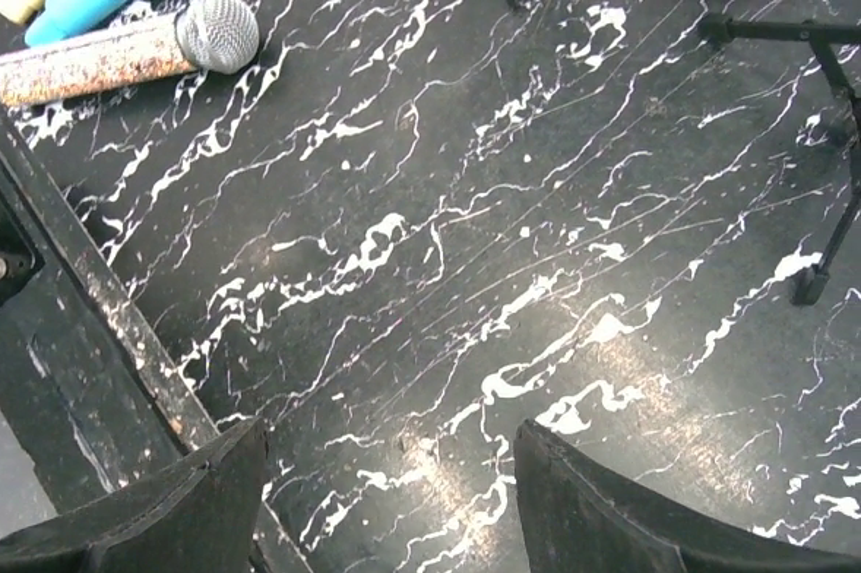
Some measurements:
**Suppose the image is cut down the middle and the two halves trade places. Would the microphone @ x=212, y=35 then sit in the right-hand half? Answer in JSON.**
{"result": "yes"}

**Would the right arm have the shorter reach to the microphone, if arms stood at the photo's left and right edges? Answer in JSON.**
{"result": "no"}

